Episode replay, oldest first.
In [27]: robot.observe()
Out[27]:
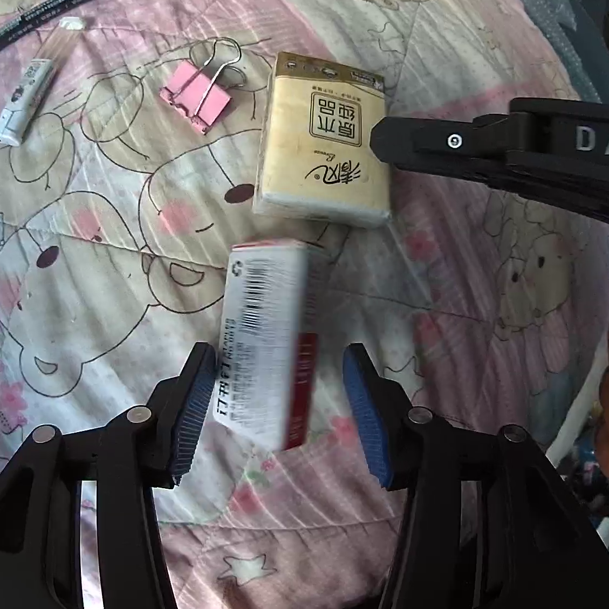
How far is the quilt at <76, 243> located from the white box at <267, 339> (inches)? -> around 3.4 inches
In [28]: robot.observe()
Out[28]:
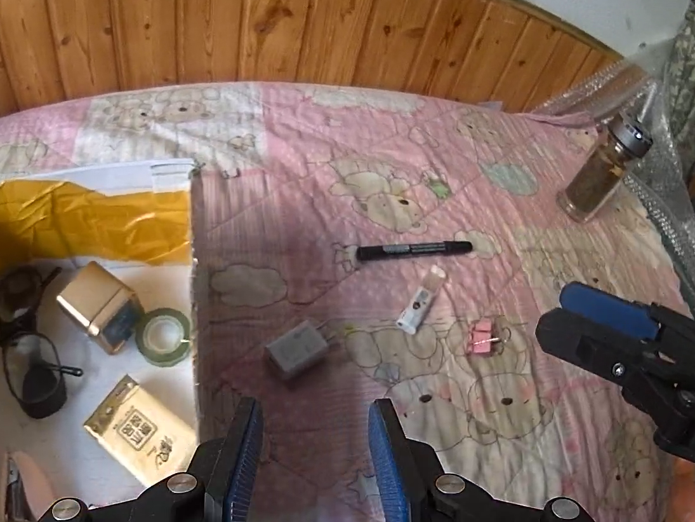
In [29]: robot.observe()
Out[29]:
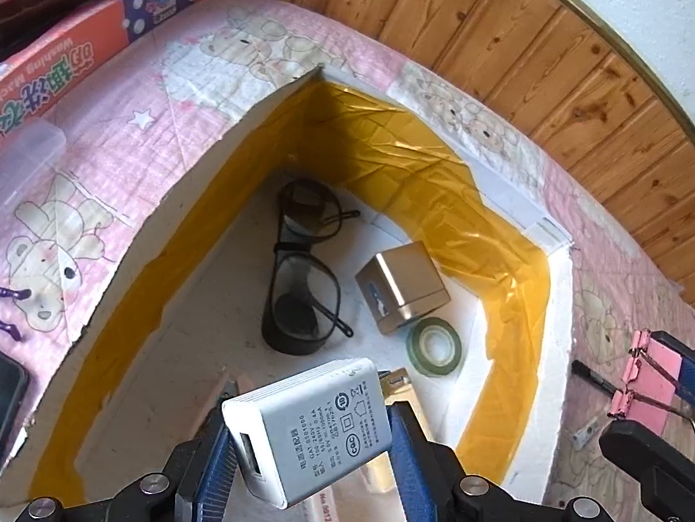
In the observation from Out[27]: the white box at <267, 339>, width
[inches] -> around 1.4 inches
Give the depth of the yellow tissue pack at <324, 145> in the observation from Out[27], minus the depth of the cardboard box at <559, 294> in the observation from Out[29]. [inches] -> -4.2 inches
